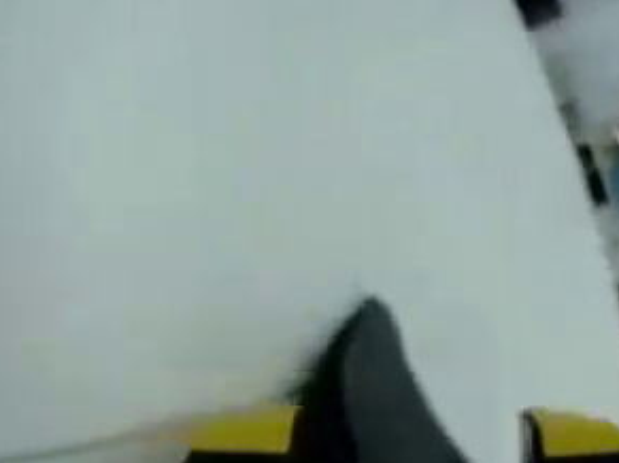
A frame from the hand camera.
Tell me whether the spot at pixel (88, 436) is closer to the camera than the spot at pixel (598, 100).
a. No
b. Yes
b
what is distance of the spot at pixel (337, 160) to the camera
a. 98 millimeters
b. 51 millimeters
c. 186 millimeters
c
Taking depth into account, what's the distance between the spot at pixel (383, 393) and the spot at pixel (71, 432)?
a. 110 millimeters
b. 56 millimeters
a
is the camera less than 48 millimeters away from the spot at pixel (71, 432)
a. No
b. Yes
a
